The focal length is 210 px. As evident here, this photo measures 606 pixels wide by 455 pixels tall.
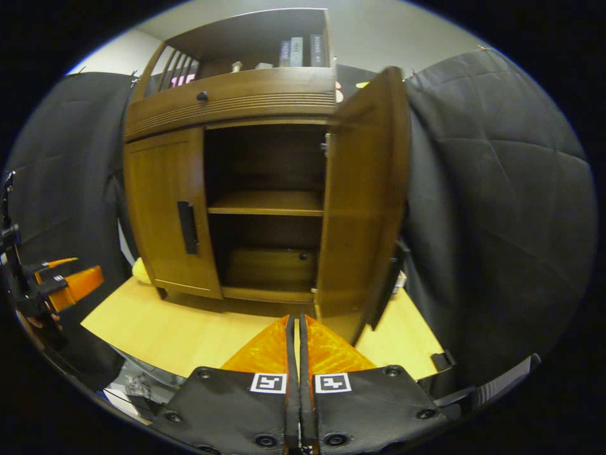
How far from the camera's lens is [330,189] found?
0.376 meters

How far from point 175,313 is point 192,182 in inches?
18.92

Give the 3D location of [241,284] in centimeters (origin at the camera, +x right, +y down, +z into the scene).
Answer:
(-18.3, 19.1, 56.2)

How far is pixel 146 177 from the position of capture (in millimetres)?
396

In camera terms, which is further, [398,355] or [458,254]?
[458,254]

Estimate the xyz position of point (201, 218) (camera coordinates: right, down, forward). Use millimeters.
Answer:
(-243, -26, 440)

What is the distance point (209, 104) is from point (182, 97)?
0.303 feet

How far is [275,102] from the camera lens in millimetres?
338

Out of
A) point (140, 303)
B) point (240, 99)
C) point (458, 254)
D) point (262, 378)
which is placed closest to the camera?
point (262, 378)

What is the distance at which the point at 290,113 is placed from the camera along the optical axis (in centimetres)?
34.8

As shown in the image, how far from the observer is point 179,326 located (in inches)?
18.11

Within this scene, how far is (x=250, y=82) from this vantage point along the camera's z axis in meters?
0.319

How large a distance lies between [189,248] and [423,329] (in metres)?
0.736

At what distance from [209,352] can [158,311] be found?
0.261 meters

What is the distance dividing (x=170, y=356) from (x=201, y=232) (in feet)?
1.315

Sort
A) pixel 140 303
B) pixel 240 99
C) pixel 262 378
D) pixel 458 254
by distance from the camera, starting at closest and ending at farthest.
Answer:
pixel 262 378, pixel 240 99, pixel 140 303, pixel 458 254

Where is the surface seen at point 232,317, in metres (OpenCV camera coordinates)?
(-0.220, 0.321, 0.551)

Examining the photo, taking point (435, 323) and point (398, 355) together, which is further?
point (435, 323)

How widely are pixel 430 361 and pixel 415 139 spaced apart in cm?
115.8

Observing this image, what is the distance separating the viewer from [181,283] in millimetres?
528

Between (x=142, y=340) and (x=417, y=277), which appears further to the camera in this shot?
(x=417, y=277)

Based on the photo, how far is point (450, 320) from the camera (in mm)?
785

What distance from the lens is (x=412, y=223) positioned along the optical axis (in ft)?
3.378
